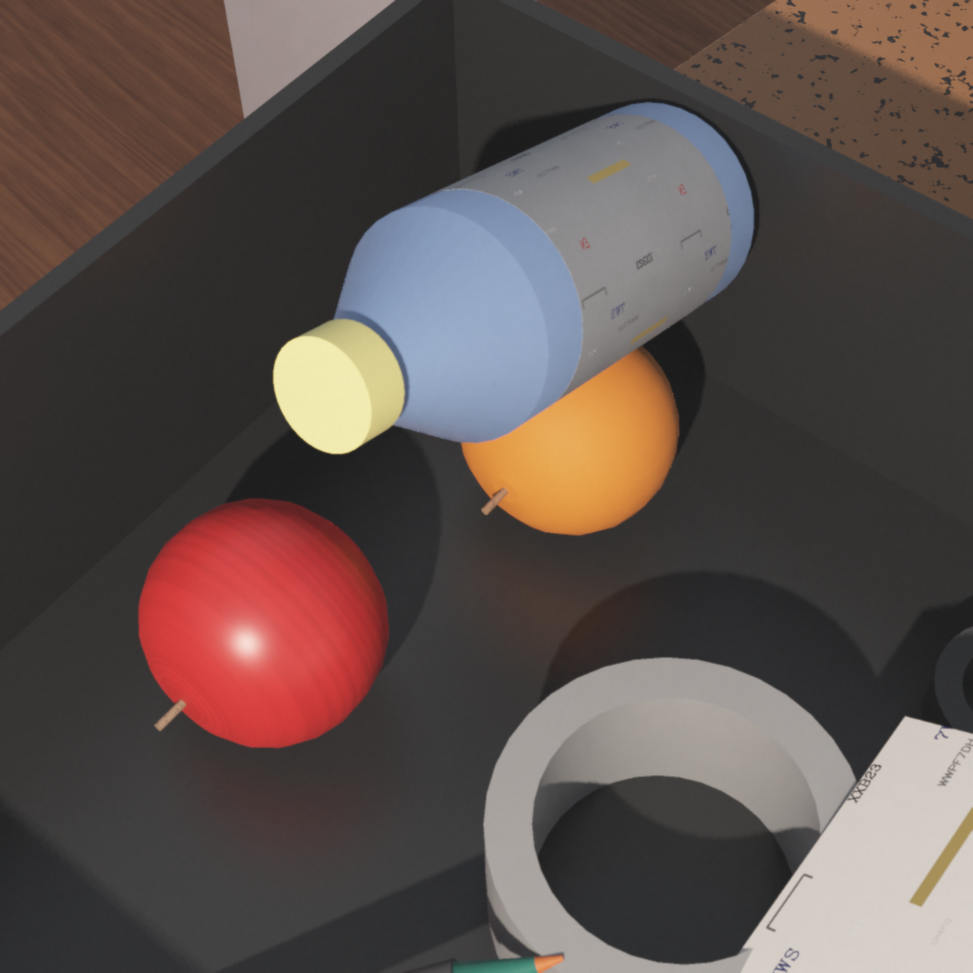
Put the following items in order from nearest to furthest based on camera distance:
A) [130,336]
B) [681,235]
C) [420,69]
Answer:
[681,235]
[130,336]
[420,69]

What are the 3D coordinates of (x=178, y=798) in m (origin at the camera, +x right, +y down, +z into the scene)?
(-0.092, 0.093, 0.513)

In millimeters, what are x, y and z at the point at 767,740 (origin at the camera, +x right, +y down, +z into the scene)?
(77, 70, 472)

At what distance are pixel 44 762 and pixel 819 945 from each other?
0.24 metres

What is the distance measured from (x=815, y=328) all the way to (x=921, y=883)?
0.648 ft

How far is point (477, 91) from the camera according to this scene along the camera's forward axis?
0.58 m

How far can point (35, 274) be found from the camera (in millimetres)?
1878

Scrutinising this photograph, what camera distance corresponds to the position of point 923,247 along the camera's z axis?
49.5 centimetres

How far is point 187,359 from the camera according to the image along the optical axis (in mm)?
544

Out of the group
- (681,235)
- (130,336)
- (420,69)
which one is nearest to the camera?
(681,235)

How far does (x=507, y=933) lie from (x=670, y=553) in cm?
15.5

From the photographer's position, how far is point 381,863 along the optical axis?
500mm

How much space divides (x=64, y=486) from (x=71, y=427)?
0.073 feet

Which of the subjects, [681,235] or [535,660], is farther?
[535,660]

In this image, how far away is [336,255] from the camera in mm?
583

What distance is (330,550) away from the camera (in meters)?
0.48

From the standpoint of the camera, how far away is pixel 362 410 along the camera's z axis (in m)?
0.41

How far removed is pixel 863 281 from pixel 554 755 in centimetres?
17.5

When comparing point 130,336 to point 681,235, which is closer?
point 681,235

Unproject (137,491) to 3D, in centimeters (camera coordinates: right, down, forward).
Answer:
(-11.4, 0.2, 56.0)

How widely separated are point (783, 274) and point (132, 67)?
1677 millimetres

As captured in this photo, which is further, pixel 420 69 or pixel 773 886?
pixel 420 69

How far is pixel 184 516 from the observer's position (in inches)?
22.55
